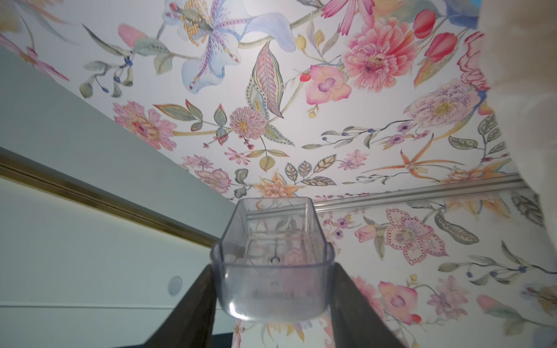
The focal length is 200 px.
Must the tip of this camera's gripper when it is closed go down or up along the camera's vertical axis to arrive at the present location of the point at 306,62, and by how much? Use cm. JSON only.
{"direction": "up", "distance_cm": 22.1}

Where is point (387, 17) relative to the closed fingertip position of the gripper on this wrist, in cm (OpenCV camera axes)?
(16.5, -25.0, 18.3)

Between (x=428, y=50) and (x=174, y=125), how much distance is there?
53.1 cm

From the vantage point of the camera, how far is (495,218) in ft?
1.80

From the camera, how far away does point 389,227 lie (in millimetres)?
676

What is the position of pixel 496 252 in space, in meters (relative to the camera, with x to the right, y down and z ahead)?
(0.597, 0.214, 0.517)

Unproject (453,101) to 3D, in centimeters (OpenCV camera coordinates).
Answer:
(35.4, -11.8, 37.9)

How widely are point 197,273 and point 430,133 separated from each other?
7.151 feet

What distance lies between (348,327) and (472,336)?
0.72 metres

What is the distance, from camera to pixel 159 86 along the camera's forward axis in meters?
0.40

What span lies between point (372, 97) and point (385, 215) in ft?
1.56

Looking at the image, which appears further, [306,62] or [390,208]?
[390,208]

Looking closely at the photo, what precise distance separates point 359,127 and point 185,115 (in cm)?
40.6

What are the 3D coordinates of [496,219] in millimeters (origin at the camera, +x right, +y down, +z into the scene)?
(632, 138, 546)

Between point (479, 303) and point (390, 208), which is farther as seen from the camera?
point (390, 208)

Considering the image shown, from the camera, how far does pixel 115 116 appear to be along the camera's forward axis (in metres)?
0.48

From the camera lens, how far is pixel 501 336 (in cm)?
46.7

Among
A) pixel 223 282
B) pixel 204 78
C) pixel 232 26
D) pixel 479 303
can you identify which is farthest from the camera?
pixel 479 303

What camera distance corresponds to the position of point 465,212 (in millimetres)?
586

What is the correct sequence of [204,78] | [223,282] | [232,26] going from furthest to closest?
1. [204,78]
2. [232,26]
3. [223,282]

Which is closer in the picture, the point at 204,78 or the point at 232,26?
the point at 232,26

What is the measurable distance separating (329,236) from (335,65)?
602 millimetres

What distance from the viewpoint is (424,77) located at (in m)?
0.34

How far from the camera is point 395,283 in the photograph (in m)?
0.60

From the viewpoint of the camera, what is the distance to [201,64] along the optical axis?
353 millimetres

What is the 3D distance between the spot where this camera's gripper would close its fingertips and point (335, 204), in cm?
73.5

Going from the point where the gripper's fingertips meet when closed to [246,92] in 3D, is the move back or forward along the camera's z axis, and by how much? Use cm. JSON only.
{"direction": "forward", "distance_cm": 30.3}
